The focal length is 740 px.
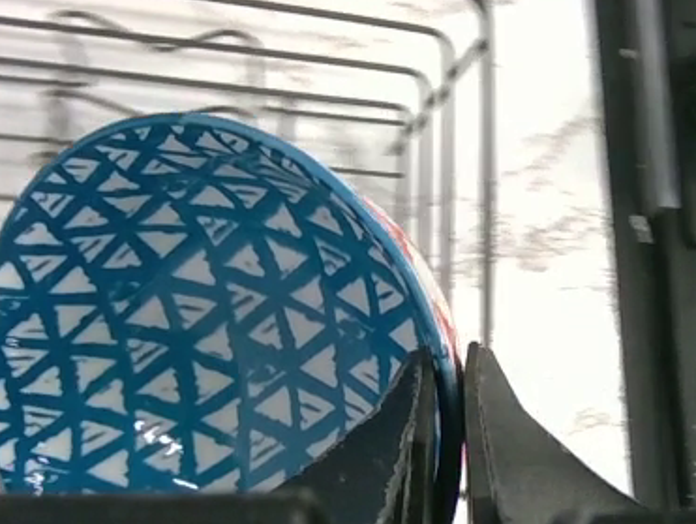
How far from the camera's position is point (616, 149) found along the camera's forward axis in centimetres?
44.0

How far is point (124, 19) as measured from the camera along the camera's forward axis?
0.422 metres

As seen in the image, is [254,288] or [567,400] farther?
[567,400]

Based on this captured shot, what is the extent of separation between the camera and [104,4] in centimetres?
42.3

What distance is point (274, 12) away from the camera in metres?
0.433

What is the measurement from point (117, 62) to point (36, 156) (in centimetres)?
6.5

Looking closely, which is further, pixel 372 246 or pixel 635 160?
pixel 635 160

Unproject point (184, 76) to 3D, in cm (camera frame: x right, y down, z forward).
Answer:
(-8.7, -10.1, 41.7)

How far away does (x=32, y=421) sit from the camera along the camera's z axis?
187 mm

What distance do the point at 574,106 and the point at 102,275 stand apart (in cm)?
33.4

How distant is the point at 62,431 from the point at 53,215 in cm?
5.4

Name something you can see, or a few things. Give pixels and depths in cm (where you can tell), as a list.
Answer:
- black wire dish rack (226,25)
- bowl (186,305): 20.1 cm

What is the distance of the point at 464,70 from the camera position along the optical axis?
0.437 meters

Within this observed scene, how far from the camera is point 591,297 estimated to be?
0.409 metres

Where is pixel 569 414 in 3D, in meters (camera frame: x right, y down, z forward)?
(0.121, 0.083, 0.389)

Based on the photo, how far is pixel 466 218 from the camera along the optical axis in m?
0.413

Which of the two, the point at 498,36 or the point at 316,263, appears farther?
the point at 498,36

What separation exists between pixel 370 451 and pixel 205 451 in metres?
0.119
